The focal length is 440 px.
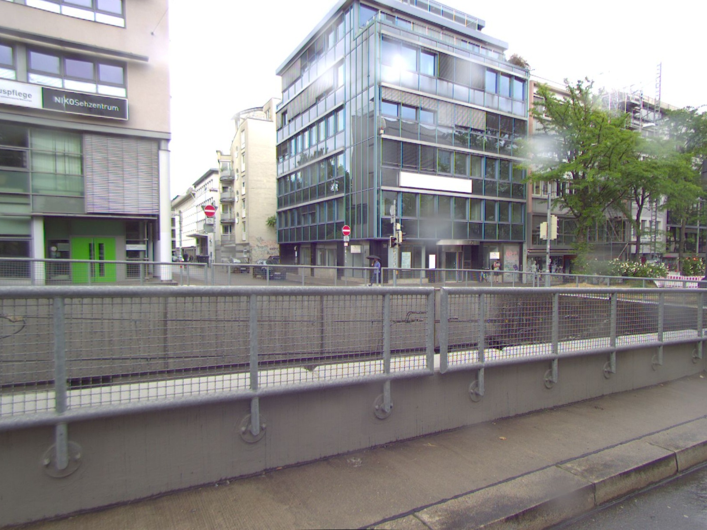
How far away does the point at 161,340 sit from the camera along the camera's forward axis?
984cm

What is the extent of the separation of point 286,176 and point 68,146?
21742 millimetres

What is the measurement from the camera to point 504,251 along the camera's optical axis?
34316 millimetres

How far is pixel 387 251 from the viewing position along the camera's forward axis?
28.8 metres

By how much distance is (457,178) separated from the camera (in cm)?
3062

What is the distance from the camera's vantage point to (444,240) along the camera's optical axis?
98.6 feet

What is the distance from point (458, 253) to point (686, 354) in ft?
88.8

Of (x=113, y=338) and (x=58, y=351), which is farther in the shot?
(x=113, y=338)

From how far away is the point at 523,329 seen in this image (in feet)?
12.9

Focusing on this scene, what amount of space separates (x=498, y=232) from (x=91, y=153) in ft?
87.6

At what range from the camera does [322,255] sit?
34976 mm

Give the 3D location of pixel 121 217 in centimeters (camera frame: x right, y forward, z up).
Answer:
(-1140, 2135, 223)

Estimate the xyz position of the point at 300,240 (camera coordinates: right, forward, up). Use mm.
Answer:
(-4635, 38439, 2094)

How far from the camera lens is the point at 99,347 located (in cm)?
922

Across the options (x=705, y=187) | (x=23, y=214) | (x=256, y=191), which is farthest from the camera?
(x=256, y=191)

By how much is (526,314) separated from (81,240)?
22101mm

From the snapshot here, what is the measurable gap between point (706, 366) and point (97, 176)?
21915 mm

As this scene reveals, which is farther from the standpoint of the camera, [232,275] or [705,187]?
[705,187]

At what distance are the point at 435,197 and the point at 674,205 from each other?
19.8 metres

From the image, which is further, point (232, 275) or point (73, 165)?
point (73, 165)

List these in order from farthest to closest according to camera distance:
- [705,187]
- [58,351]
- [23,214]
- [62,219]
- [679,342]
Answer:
[62,219]
[23,214]
[705,187]
[58,351]
[679,342]

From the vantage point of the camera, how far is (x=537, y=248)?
1431 inches

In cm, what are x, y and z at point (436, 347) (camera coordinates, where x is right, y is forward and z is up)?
(273, 1431, -261)
